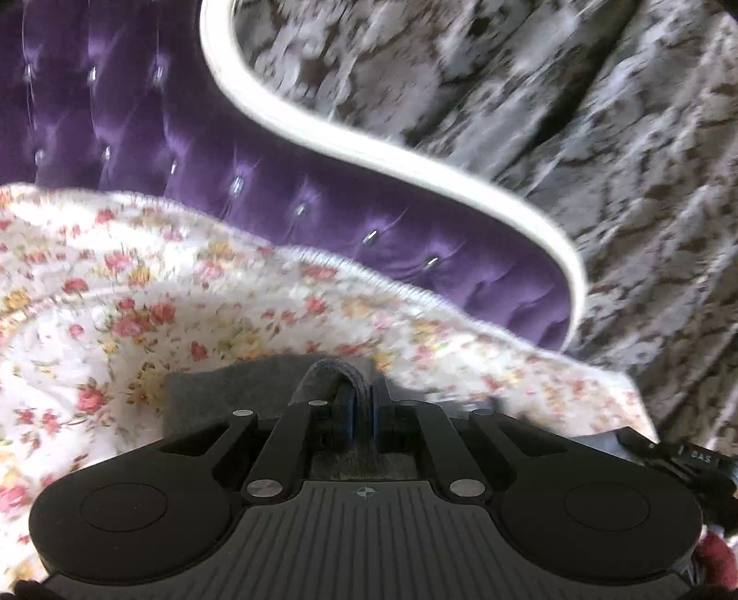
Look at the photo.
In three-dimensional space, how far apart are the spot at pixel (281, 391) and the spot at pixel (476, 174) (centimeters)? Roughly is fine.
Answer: 40 cm
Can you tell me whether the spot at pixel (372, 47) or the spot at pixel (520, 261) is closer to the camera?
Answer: The spot at pixel (372, 47)
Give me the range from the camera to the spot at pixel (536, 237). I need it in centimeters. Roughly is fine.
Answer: 49 cm
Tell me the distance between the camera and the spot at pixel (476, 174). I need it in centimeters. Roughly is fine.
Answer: 45 cm
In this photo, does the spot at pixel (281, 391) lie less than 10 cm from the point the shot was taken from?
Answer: No
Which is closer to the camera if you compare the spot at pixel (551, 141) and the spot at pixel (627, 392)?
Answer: The spot at pixel (551, 141)
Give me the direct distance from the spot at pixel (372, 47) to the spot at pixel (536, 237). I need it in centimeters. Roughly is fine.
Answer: 38 cm
